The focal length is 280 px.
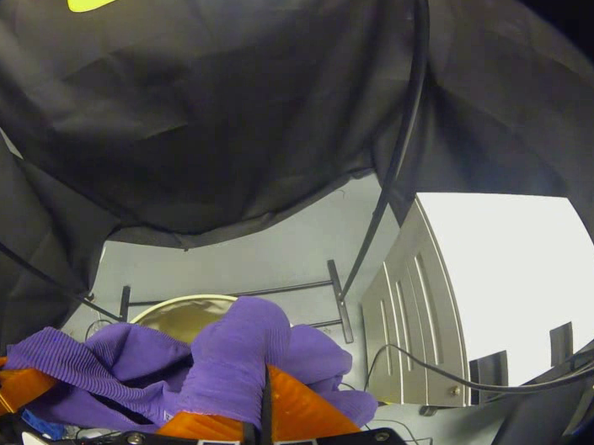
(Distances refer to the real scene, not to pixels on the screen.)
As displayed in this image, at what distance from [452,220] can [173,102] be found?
0.785 metres

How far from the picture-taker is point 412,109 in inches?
12.30

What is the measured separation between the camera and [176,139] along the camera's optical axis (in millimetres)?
762

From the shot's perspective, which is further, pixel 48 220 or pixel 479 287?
pixel 48 220

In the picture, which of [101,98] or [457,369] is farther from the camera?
[101,98]

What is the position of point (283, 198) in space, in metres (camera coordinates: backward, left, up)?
(-1.060, 0.051, 0.106)

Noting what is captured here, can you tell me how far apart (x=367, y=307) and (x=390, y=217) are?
1.589ft

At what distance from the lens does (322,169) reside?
106.8 centimetres

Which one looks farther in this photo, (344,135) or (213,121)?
(344,135)

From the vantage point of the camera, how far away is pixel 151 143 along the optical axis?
2.449 ft

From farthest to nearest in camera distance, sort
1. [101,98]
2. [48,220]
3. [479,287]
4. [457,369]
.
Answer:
[48,220] → [101,98] → [479,287] → [457,369]

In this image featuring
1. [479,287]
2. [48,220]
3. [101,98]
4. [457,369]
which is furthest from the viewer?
[48,220]

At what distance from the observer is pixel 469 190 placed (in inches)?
33.76

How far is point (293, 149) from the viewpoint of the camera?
94.0 centimetres

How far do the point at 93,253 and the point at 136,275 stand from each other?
0.907 feet

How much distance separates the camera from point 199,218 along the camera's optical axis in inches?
38.94

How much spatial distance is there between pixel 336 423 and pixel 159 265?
1.030m

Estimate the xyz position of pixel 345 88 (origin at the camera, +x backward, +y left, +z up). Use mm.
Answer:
(-848, -190, 543)

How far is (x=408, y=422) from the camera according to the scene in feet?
1.890

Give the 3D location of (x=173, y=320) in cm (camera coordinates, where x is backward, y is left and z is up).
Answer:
(-46.2, 24.1, -21.9)

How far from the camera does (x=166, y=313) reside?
17.68 inches

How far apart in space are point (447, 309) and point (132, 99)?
0.954 metres

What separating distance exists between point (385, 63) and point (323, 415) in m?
1.137
